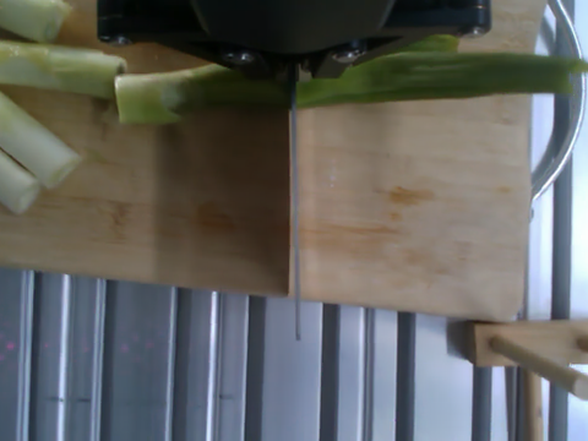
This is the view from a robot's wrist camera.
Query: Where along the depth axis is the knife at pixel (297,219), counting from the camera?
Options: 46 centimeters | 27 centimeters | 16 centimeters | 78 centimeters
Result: 27 centimeters
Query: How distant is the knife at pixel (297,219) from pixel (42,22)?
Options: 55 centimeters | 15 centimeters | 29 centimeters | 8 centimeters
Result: 15 centimeters
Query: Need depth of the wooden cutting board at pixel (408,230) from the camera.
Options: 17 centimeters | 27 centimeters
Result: 27 centimeters
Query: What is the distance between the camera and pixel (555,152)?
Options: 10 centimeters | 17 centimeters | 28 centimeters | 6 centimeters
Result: 28 centimeters
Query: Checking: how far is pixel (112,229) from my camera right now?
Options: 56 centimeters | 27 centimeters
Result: 27 centimeters
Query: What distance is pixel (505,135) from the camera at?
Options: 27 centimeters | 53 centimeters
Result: 27 centimeters
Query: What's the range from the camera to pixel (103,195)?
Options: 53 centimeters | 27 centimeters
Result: 27 centimeters
